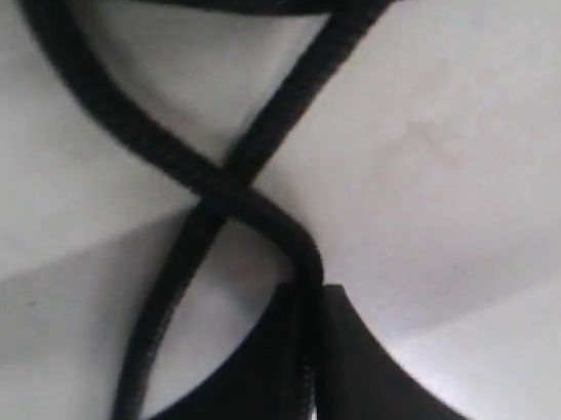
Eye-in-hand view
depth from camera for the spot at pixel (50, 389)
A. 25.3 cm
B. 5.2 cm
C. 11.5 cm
C

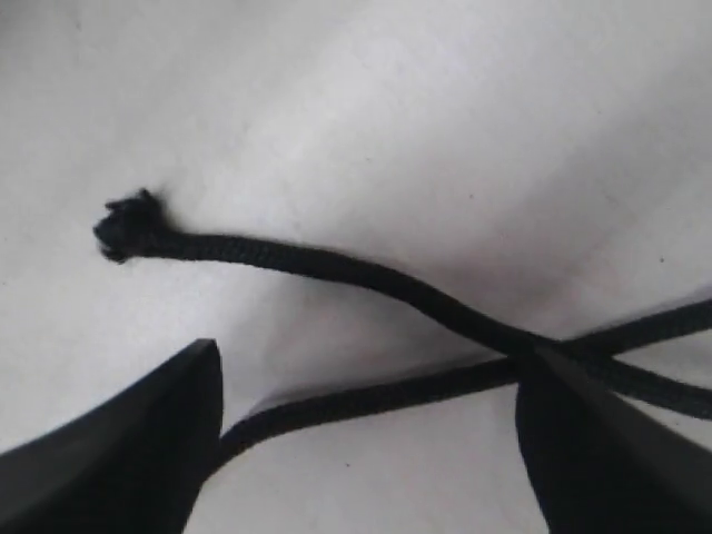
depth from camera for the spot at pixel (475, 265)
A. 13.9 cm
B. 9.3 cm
A

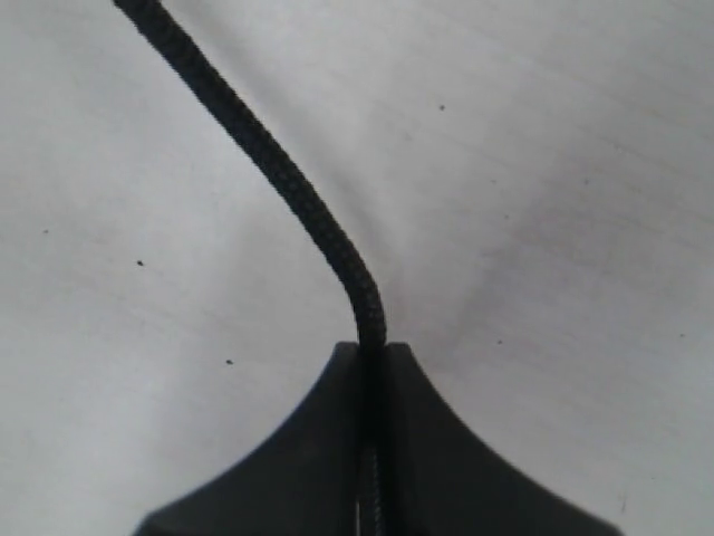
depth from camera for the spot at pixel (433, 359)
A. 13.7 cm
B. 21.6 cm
A

